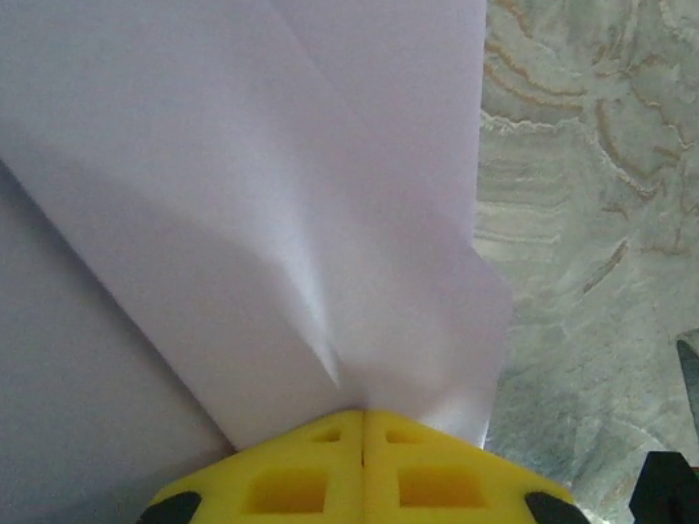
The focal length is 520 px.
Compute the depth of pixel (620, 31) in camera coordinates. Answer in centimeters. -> roughly 11.4 cm
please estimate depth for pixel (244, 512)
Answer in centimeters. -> roughly 6.3 cm
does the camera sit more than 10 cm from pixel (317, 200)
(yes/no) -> no
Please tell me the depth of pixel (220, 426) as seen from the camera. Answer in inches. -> roughly 2.8 in
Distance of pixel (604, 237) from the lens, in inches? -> roughly 5.5 in
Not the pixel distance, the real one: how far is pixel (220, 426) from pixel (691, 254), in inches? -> roughly 7.5 in
